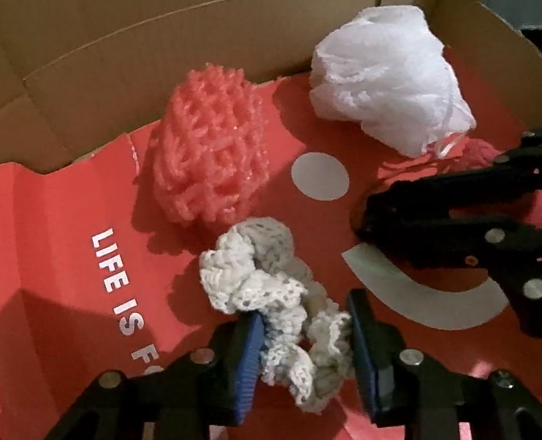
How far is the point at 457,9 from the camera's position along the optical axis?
169mm

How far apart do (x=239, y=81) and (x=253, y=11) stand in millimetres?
53

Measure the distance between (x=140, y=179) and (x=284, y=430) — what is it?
143 mm

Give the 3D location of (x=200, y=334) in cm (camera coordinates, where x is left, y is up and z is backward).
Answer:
(3.2, -5.0, -13.0)

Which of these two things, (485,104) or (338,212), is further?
(485,104)

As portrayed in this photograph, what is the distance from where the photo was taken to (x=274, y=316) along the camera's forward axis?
0.104m

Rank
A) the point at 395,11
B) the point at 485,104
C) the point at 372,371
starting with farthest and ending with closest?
the point at 485,104
the point at 395,11
the point at 372,371

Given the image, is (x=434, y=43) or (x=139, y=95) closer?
(x=434, y=43)

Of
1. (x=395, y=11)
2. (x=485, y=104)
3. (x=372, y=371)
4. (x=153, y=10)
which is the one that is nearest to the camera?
(x=372, y=371)

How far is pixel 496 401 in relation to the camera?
5.1 centimetres

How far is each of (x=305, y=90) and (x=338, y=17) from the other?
54 millimetres

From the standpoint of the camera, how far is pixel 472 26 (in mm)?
165

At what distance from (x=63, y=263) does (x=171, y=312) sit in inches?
2.61

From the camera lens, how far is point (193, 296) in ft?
0.451

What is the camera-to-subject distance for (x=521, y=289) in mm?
66

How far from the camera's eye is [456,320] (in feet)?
0.441

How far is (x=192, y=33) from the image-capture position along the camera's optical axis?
13.8 cm

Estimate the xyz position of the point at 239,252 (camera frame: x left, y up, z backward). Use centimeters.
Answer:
(1.1, -1.1, -10.5)

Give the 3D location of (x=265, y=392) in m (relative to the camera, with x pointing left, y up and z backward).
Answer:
(0.004, -0.073, -0.120)

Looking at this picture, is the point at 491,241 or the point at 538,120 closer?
the point at 491,241

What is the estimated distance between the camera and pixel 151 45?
133 millimetres

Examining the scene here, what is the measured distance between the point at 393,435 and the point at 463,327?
6.5 cm

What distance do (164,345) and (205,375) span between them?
0.064 meters
